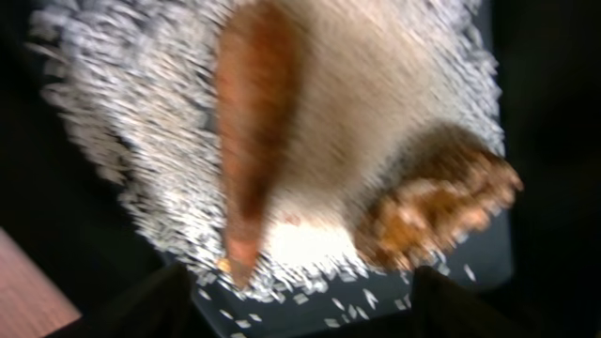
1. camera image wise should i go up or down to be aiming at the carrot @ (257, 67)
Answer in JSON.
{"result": "up"}
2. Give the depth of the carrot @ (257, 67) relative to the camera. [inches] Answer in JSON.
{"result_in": 4}
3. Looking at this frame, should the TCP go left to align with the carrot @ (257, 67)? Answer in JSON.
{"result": true}
